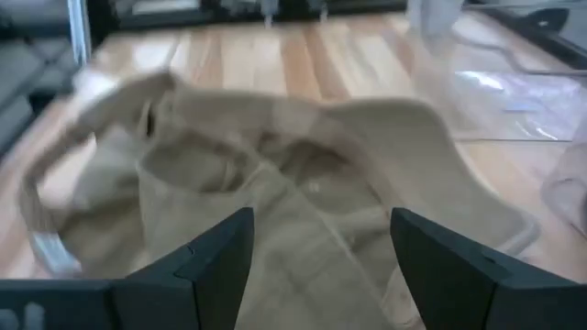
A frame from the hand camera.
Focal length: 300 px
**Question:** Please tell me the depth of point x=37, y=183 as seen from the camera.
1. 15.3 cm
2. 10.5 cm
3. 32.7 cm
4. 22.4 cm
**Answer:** 4.

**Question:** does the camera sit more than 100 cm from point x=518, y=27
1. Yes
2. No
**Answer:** 2.

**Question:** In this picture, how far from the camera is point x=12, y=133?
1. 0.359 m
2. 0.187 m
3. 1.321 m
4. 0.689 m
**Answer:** 1.

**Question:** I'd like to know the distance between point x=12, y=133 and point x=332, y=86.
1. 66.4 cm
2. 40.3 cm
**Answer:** 2.

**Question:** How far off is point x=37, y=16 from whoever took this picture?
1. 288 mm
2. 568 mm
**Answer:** 2.

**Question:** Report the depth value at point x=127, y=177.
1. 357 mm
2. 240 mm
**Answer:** 2.

